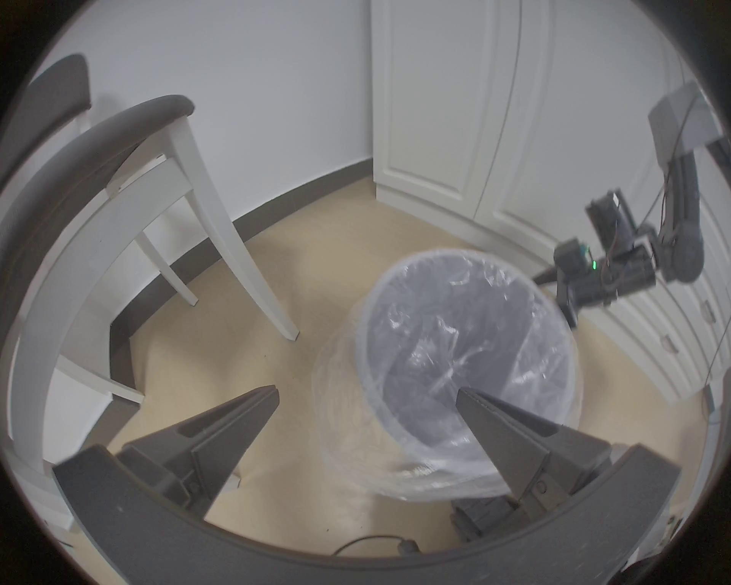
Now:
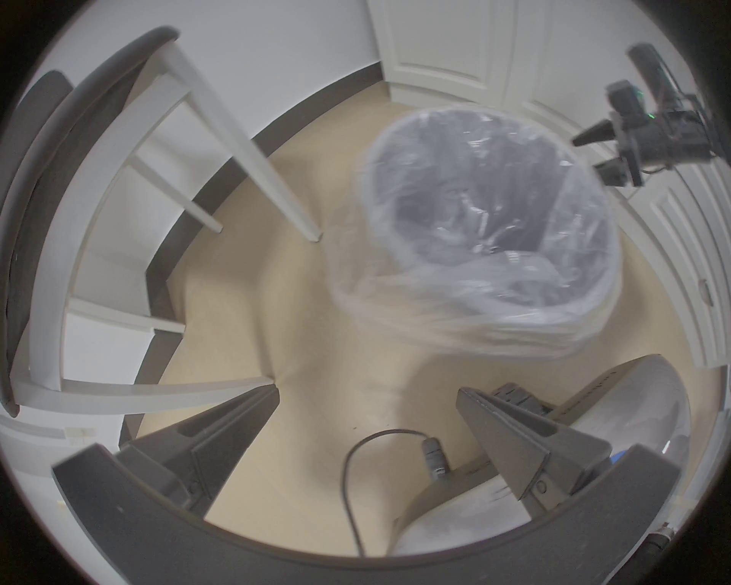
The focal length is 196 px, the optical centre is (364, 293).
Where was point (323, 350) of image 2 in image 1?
[294, 455]
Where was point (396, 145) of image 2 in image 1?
[387, 292]
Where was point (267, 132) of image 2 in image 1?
[253, 214]
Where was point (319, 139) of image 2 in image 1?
[305, 229]
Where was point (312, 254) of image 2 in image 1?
[287, 353]
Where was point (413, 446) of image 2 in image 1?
[390, 548]
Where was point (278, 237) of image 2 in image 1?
[254, 327]
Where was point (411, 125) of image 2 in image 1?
[402, 271]
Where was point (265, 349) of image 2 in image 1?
hidden
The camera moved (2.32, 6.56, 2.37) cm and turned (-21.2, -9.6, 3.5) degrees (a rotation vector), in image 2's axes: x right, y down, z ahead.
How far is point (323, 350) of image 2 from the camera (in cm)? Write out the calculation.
Same point in image 1: (294, 455)
Lens distortion: too large to triangulate
Estimated depth ≈ 35.8 cm
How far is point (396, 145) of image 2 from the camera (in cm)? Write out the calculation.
Same point in image 1: (387, 292)
Lens distortion: too large to triangulate
Estimated depth ≈ 15.8 cm
